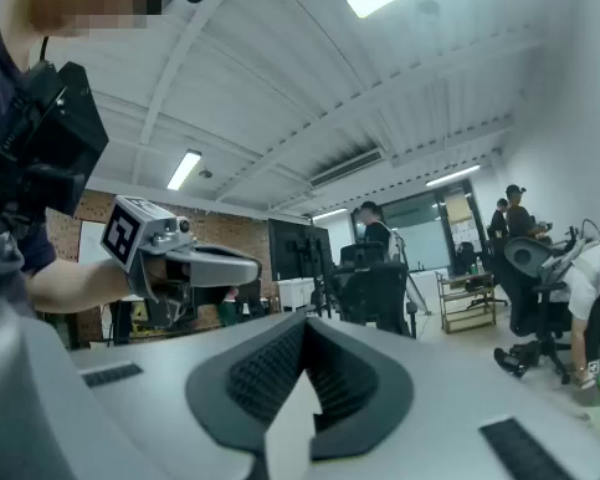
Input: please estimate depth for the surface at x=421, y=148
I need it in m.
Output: Roughly 2.81 m from the viewpoint.
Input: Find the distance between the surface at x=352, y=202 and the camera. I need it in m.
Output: Close to 4.92 m.
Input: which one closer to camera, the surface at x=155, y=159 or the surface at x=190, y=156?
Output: The closer one is the surface at x=190, y=156.
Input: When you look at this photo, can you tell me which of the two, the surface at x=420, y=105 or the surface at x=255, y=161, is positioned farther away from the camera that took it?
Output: The surface at x=255, y=161, it's more distant.
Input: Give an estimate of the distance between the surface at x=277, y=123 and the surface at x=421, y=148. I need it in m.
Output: I'd say 2.64 m.
